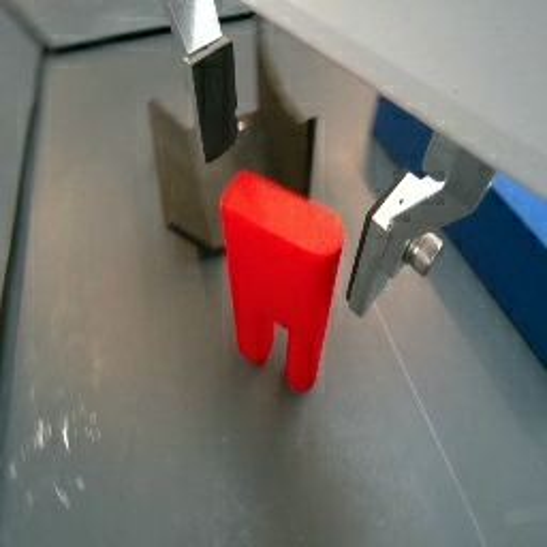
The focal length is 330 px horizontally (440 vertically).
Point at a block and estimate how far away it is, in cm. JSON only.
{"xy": [283, 248], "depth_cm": 13.5}
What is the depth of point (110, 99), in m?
0.36
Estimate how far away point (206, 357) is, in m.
0.22
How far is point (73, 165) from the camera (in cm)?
31.0
